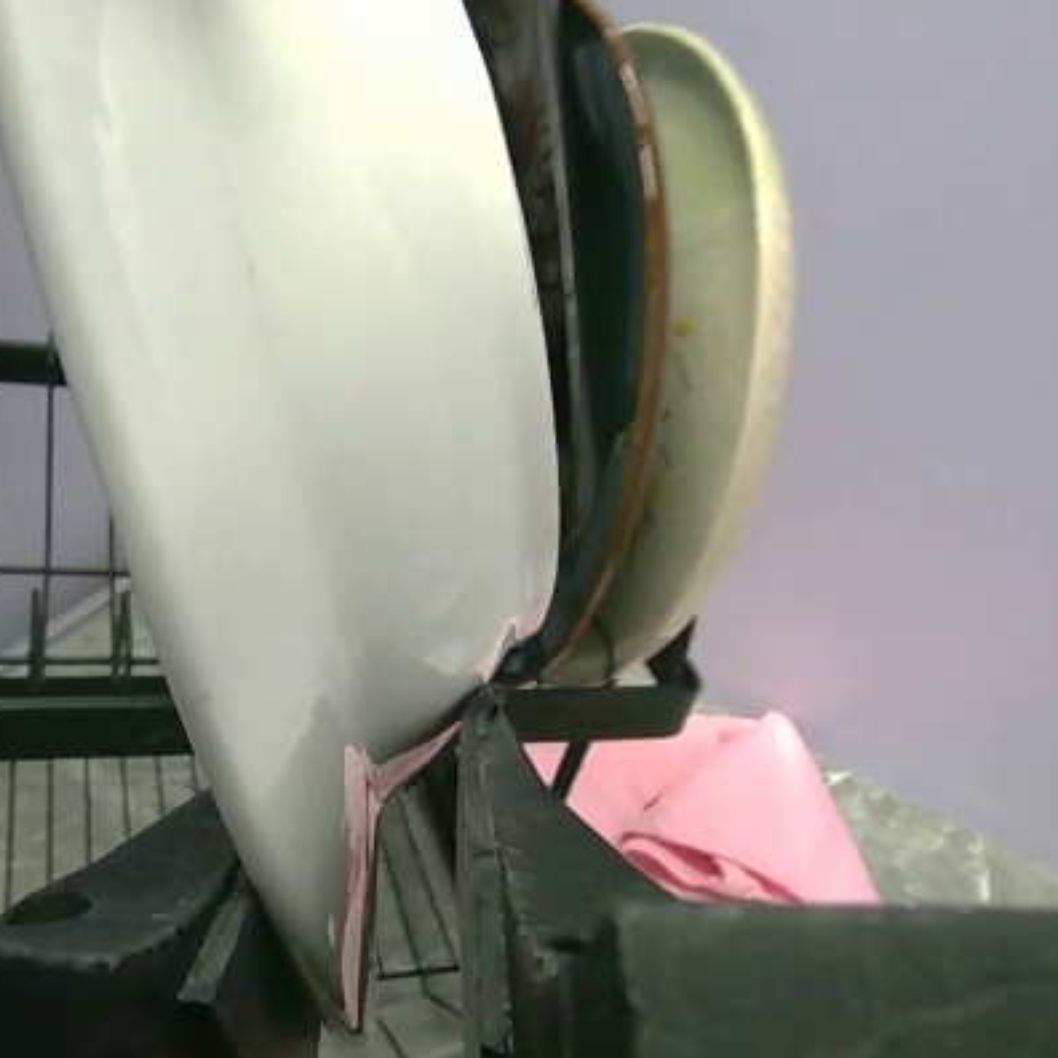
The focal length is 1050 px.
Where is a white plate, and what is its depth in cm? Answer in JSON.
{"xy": [725, 199], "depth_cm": 26.4}
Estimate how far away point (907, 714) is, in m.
0.66
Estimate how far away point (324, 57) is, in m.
0.10
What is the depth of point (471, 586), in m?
0.13
